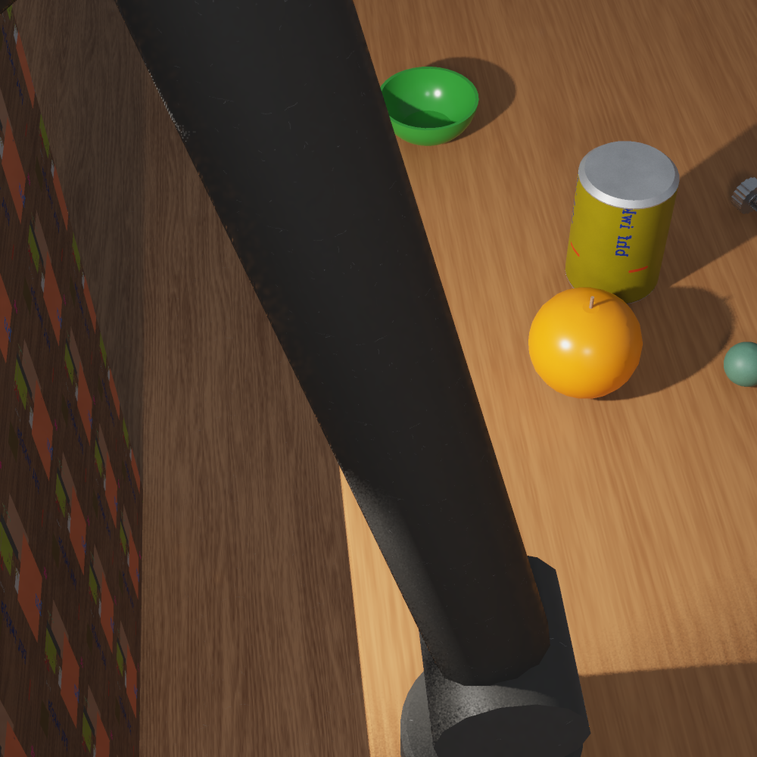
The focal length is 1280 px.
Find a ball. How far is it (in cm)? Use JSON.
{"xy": [742, 364], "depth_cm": 93.1}
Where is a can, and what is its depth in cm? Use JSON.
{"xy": [621, 219], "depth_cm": 93.4}
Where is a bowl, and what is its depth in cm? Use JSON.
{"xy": [429, 104], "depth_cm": 116.0}
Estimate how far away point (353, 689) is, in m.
1.774
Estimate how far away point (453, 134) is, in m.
1.107
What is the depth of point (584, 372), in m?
0.899
